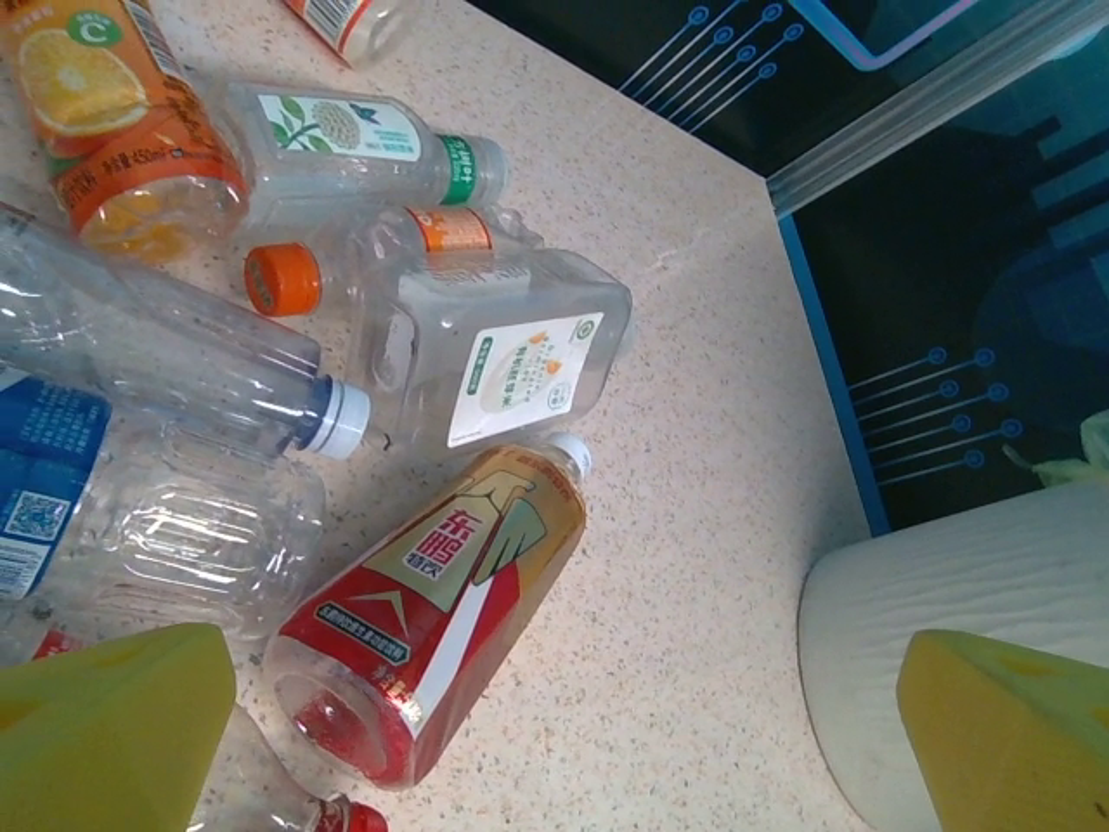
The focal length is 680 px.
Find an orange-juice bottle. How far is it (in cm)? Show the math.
Location: (148, 181)
Endpoints: (46, 150), (186, 82)
Apparent size = sqrt((186 - 46)**2 + (150 - 82)**2) = 156 px
True size ~ 5.5 cm
Distance = focal length * true size / apparent size = 680 * 5.5 / 156 = 24.0 cm
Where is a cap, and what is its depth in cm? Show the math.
Location: (279, 273)
Endpoints: (245, 283), (319, 276)
Apparent size = sqrt((319 - 245)**2 + (283 - 276)**2) = 74 px
True size ~ 3.2 cm
Distance = focal length * true size / apparent size = 680 * 3.2 / 74 = 29.4 cm
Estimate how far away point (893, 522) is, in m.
0.703
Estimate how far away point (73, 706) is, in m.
0.068
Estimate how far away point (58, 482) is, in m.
0.184
